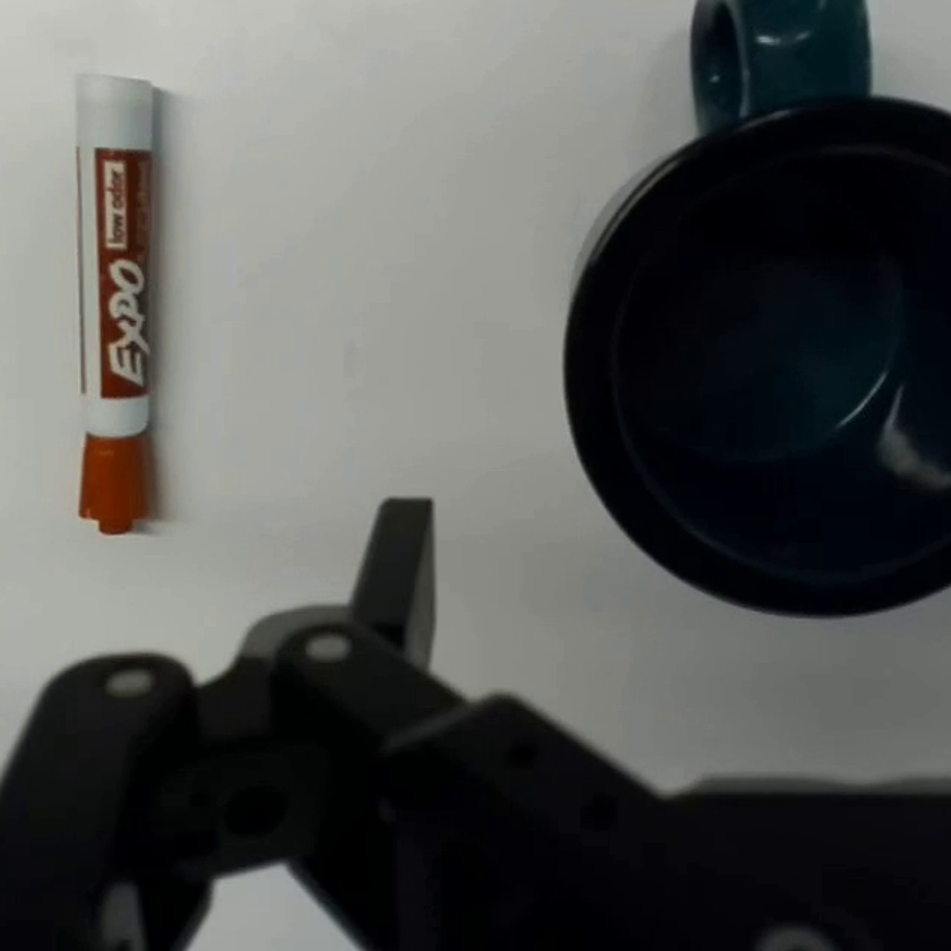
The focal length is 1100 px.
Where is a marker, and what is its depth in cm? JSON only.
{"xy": [113, 98], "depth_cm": 28.0}
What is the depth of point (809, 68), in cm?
20.9
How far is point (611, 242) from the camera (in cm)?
20.5
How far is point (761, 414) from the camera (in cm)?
27.7
